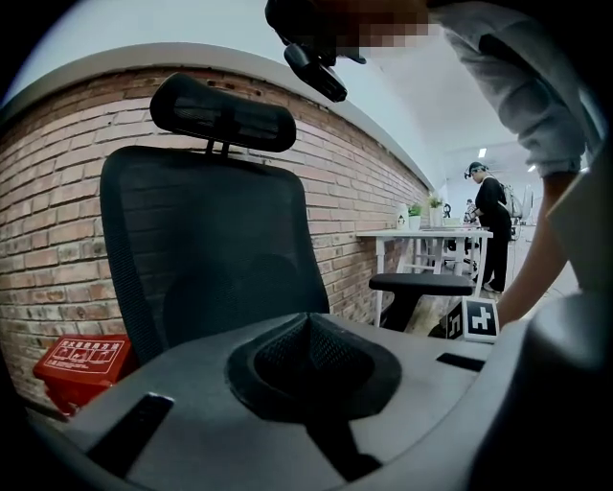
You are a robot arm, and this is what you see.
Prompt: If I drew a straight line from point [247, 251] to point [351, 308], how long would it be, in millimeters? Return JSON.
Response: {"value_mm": 744}

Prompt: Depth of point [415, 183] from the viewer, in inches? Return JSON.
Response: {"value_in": 65.5}

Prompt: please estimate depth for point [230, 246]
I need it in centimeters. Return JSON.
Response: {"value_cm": 29.6}

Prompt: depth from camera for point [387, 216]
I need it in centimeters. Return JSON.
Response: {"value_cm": 108.7}

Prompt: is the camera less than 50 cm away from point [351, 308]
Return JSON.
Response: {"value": false}

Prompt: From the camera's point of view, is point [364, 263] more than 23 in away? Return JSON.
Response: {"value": true}

